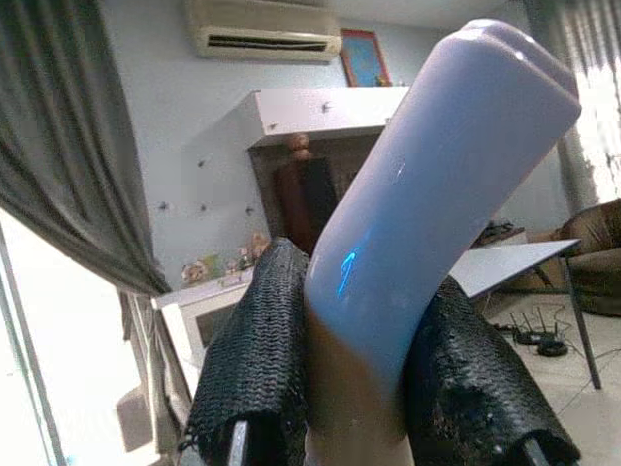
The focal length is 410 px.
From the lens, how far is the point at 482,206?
6.8 centimetres

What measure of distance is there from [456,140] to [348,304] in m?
0.032

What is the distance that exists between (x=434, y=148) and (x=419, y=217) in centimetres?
1.2

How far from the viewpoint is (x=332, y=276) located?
7.1 centimetres

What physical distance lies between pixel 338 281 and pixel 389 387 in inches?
0.80

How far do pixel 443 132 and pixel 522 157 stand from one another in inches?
0.58

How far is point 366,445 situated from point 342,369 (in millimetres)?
16

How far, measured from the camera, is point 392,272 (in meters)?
0.067

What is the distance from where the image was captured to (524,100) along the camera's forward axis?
0.063m

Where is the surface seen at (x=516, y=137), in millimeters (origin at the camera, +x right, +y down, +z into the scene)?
(33, -15, 65)

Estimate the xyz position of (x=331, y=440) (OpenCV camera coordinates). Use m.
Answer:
(0.004, 0.039, 0.076)

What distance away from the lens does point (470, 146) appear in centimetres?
6.4

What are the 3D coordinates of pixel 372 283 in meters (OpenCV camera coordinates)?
(0.010, 0.008, 0.068)

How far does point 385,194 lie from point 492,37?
0.097 ft

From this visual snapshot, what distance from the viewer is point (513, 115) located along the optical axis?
64 millimetres

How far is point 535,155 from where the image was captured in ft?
0.226

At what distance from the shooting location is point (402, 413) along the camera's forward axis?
7.2cm

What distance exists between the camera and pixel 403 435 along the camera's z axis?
0.075 meters
